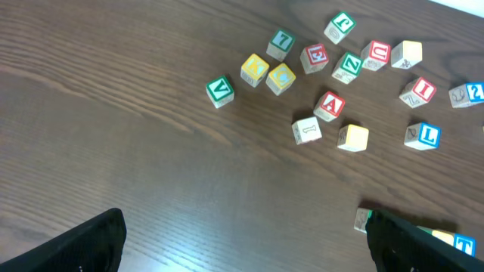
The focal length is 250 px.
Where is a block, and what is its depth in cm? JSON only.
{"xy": [342, 25], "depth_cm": 37.1}
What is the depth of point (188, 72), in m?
0.37
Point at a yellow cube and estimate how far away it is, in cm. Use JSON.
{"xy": [254, 69], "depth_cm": 34.9}
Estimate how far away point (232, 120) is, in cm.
36.5
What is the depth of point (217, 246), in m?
0.33
